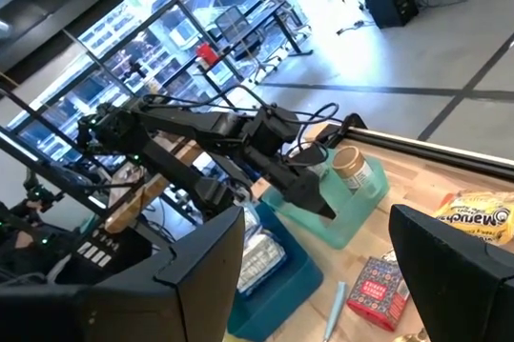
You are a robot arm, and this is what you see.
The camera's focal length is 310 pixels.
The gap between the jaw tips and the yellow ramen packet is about 0.353 m.
